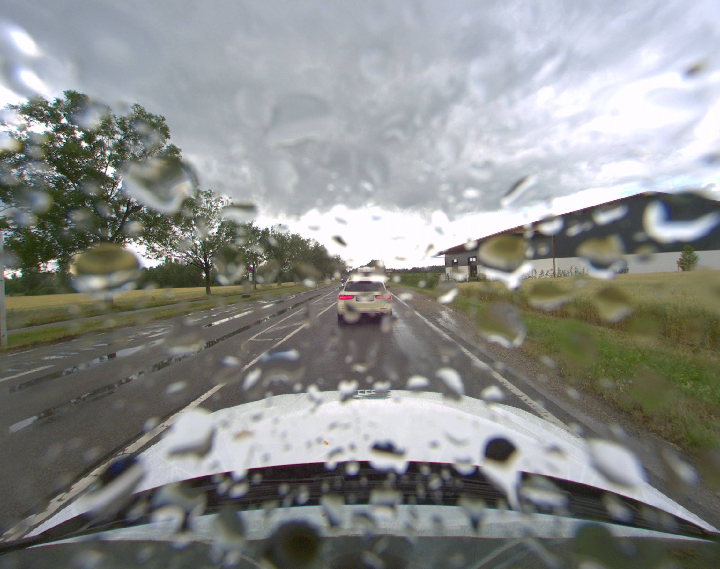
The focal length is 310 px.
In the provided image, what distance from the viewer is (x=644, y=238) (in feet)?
125

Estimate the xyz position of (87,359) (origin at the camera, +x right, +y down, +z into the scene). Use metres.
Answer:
(-5.90, 1.59, 6.81)

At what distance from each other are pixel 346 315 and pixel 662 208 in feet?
160

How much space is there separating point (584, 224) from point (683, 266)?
10368 millimetres

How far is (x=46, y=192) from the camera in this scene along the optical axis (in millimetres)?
16139

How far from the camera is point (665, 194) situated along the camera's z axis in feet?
122

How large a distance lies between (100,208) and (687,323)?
24.9 metres

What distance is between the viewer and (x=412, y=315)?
11382 millimetres

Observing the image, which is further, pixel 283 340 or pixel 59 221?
pixel 59 221

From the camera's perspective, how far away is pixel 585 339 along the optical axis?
6146 mm

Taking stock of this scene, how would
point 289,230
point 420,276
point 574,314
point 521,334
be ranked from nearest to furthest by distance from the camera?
point 521,334, point 574,314, point 420,276, point 289,230

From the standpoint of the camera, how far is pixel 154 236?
66.0ft

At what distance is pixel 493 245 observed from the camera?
5823cm

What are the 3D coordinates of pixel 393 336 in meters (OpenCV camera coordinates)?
(1.00, 1.51, 9.30)

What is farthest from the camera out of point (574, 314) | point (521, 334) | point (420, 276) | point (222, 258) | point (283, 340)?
point (420, 276)

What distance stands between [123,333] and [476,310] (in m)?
12.3

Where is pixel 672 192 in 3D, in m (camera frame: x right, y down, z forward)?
(38.00, -10.97, 36.98)

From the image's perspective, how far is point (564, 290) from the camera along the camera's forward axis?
1243 centimetres

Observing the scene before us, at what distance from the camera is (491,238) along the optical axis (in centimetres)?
5239

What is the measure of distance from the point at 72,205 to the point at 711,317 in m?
28.4

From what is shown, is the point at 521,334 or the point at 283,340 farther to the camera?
the point at 283,340

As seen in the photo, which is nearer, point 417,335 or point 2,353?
point 417,335

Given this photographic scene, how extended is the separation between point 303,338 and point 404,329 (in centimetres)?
275
